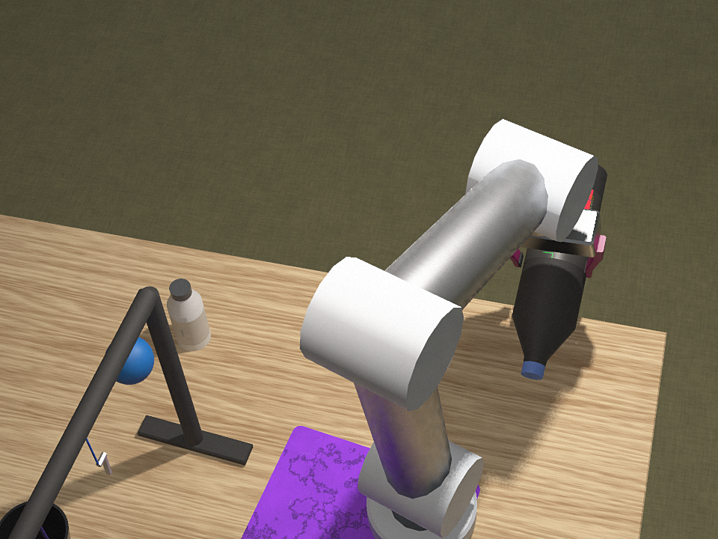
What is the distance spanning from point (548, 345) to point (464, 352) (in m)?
0.155

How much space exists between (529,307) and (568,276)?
0.225ft

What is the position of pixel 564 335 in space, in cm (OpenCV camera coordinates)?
(27.7, 8.9, 168.1)

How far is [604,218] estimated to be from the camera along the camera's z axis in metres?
2.805

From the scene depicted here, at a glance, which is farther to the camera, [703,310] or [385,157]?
[385,157]

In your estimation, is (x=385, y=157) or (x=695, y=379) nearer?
(x=695, y=379)

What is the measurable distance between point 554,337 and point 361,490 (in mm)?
341

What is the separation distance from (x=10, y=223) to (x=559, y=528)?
0.976m

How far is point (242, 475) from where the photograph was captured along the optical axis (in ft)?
5.538

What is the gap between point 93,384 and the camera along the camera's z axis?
135.9cm

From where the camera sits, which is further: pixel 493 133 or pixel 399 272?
pixel 493 133

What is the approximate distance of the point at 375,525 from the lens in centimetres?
159.5

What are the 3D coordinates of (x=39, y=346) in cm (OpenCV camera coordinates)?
(-47.0, 11.4, 183.1)

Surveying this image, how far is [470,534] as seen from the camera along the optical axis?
5.283 ft

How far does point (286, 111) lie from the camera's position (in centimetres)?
305.2

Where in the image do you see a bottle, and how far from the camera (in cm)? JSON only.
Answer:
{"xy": [188, 316], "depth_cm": 174.3}

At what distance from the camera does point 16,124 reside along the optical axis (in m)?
3.073

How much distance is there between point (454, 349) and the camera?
1.222 meters
